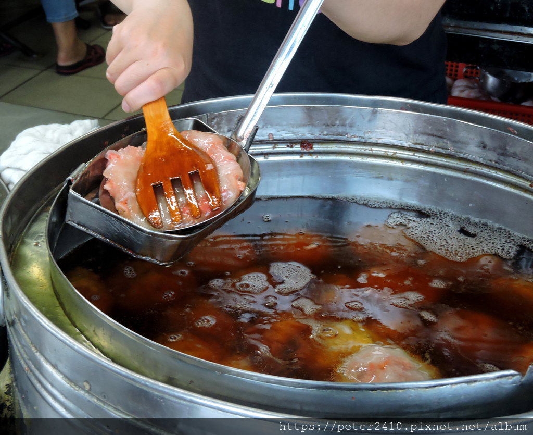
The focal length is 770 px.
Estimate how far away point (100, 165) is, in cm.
77.2
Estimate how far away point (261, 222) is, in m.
0.897
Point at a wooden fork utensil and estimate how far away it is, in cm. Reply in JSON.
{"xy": [172, 167], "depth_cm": 75.7}
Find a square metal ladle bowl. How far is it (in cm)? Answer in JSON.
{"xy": [139, 235], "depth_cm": 69.3}
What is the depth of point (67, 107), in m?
2.102
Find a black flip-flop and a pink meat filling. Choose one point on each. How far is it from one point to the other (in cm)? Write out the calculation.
Black flip-flop: at (85, 62), depth ≈ 241.4 cm
Pink meat filling: at (132, 163), depth ≈ 77.0 cm
Offset across the image ≈ 60.9 cm
Depth offset = 241.4 − 77.0 = 164.4 cm
Distance = √(offset across the image² + depth offset²) = √(60.9² + 164.4²) = 175.3 cm
